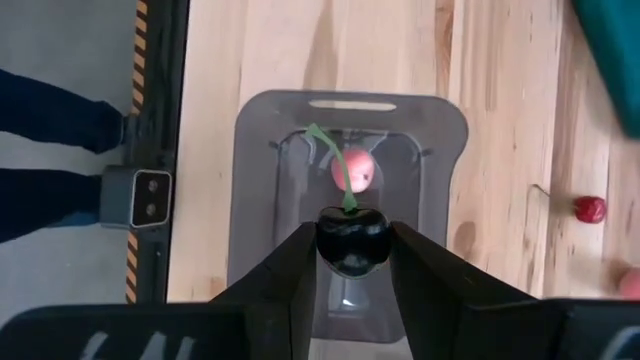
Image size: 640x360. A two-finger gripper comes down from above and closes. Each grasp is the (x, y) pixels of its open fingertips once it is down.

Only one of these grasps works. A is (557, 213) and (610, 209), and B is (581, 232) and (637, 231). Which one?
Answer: A

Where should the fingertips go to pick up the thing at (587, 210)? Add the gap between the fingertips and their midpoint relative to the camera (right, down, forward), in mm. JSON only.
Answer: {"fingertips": [[581, 235], [585, 183]], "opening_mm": 42, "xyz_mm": [207, 23, 258]}

